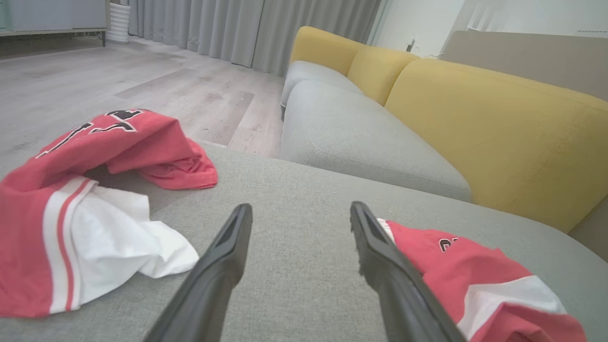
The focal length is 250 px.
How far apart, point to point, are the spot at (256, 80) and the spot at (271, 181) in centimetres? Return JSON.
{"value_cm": 275.5}

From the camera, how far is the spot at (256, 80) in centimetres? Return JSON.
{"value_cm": 289.3}

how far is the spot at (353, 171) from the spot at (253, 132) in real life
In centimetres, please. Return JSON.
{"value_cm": 99.9}

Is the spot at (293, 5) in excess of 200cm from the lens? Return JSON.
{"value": true}

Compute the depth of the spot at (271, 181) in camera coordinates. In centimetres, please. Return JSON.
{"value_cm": 38.0}

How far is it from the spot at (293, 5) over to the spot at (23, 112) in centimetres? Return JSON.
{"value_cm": 310.6}

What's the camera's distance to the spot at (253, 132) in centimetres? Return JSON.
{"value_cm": 155.3}

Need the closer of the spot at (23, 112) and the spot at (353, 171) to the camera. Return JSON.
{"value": "spot at (353, 171)"}

